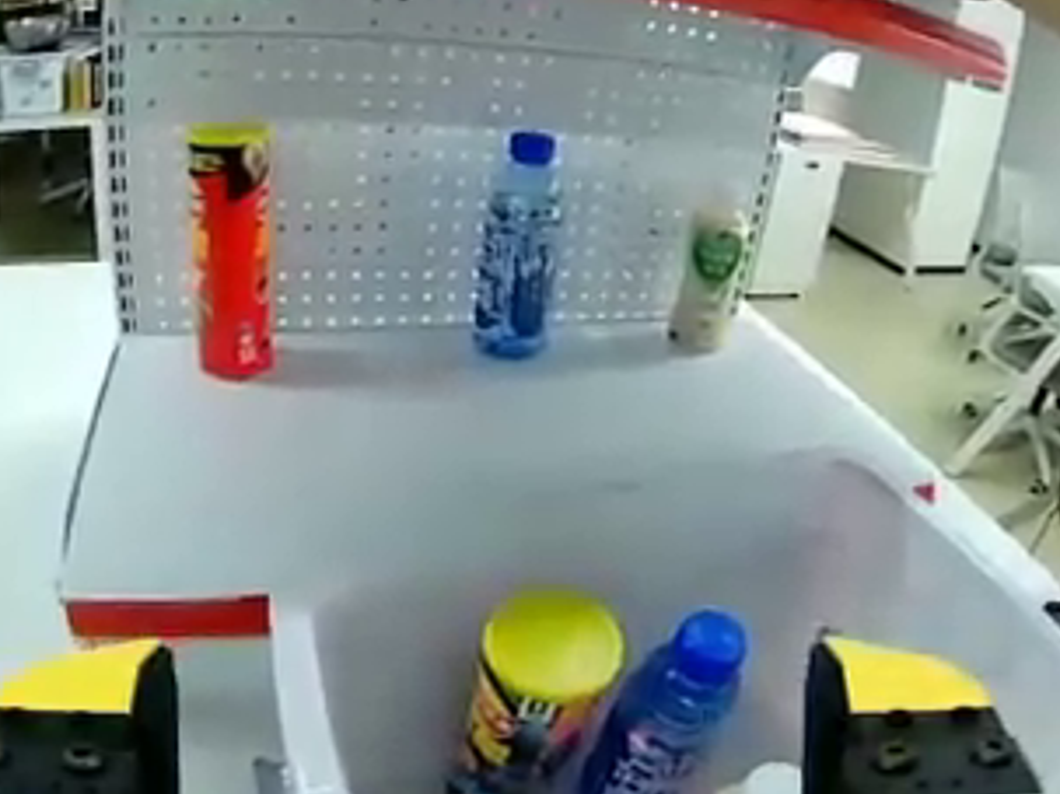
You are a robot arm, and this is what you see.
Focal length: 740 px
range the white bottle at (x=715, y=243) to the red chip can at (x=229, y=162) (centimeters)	46.3
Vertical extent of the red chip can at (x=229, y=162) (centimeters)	20.8
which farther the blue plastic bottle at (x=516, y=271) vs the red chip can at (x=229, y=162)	blue plastic bottle
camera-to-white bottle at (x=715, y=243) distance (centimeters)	71.1
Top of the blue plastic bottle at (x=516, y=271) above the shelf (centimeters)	20.0
